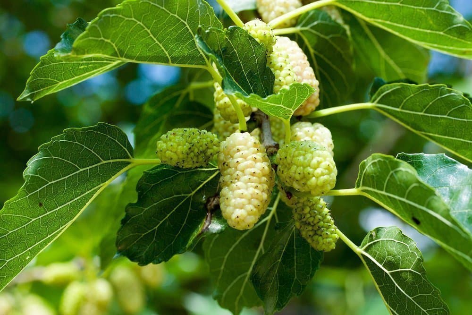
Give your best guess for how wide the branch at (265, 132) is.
Around 3mm
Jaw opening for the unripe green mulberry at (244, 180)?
Around 14mm
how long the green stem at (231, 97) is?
Around 20mm
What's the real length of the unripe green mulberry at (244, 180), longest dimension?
Around 24mm
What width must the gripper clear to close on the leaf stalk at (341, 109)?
Around 2mm
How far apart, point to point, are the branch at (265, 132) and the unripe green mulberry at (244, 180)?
Around 28mm
